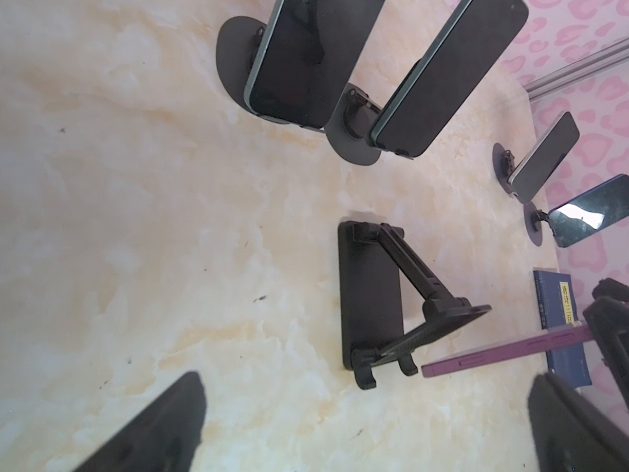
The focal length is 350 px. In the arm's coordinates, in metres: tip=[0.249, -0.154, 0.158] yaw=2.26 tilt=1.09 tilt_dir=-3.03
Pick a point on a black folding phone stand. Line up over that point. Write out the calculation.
Black folding phone stand: at (377, 256)
Going straight down, the gripper lands at: (166, 369)
Error right in the image ≈ 0.160 m
Error up in the image ≈ 0.082 m
Image right, in the arm's axes = (cos(yaw), sin(yaw)) = (cos(2.26), sin(2.26)) = (-0.636, 0.772)
Image up, in the arm's axes = (-sin(yaw), cos(yaw)) = (-0.772, -0.636)
Move = error right × image right + error up × image up = 0.160 × (-0.636, 0.772) + 0.082 × (-0.772, -0.636) = (-0.165, 0.071) m
Target = tip + move = (0.249, -0.154) + (-0.165, 0.071) = (0.084, -0.083) m
Length of the move = √((-0.165)² + 0.071²) = 0.180 m
Lined up before the move (within 0.02 m)? 0.180 ≥ 0.02, so no
